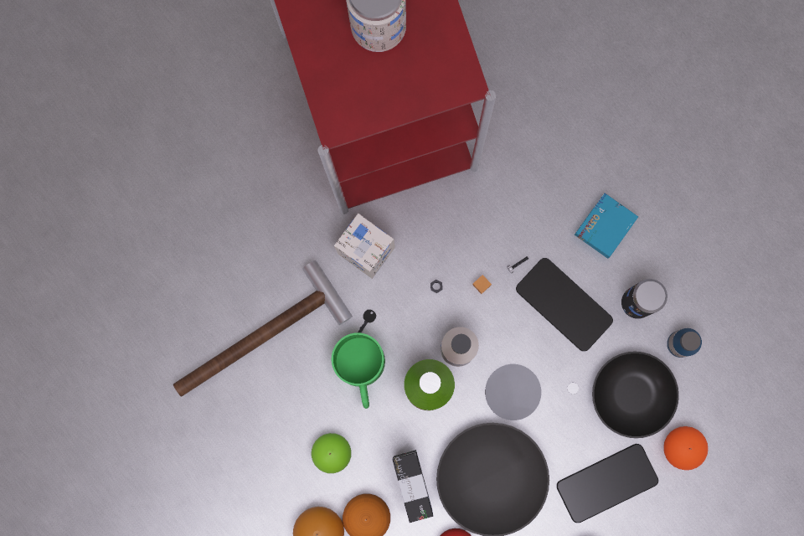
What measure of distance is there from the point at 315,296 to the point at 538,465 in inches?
17.64

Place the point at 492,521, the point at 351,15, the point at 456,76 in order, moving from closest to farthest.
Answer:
the point at 351,15
the point at 456,76
the point at 492,521

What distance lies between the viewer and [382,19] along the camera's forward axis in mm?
1685

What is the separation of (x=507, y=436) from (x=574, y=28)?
2.249 feet

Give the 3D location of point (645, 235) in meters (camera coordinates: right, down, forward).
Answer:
(0.399, -0.053, 2.329)

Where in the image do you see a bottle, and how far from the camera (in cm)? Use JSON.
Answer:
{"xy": [684, 342], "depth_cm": 222.0}

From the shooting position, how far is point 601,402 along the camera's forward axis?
2286 millimetres

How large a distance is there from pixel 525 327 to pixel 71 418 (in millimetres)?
753

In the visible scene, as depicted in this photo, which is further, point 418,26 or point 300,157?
point 300,157

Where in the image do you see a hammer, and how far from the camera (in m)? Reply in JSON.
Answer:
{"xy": [272, 328], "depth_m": 2.293}

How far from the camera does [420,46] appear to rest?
5.989 ft

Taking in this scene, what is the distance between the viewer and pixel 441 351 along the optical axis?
2238 mm

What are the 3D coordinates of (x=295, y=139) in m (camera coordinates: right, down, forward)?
(-0.177, -0.213, 2.351)

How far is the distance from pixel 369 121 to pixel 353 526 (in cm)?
71.8

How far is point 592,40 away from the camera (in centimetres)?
236.4

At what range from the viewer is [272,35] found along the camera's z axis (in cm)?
237.0

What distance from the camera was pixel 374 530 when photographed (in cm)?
221.9

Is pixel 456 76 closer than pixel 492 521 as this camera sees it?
Yes

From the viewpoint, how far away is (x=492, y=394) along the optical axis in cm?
230.0
